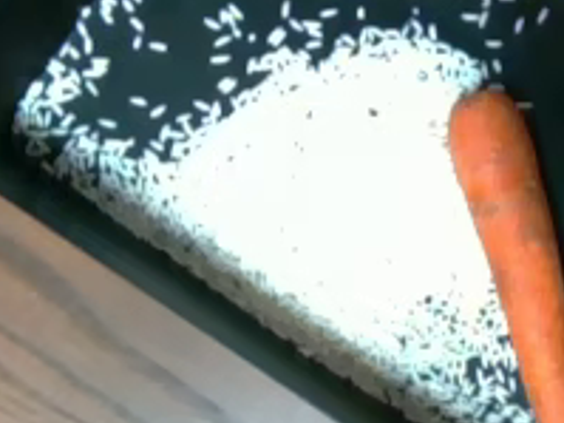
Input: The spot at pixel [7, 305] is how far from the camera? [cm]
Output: 37.7cm from the camera.
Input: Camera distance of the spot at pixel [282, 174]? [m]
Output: It's about 0.356m away.
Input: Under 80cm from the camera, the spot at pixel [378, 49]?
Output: Yes
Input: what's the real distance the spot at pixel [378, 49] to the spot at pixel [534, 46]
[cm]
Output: Best guess: 5.9cm.
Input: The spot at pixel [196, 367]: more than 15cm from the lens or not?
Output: Yes
